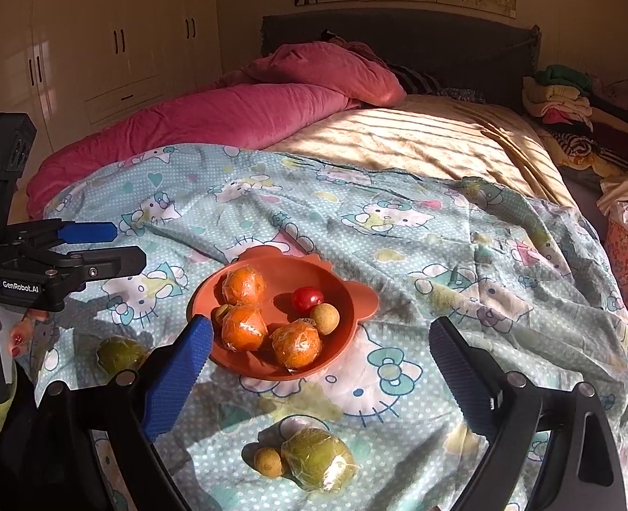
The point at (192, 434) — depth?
Roughly 17.4 centimetres.

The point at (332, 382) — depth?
Roughly 20.1 centimetres.

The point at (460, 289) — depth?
Roughly 26.3 centimetres.

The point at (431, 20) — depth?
Roughly 125.2 centimetres.

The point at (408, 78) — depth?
Roughly 133.4 centimetres.

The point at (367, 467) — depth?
Roughly 15.7 centimetres.

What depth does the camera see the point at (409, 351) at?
Roughly 21.2 centimetres.

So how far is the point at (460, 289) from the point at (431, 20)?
Roughly 193.4 centimetres.

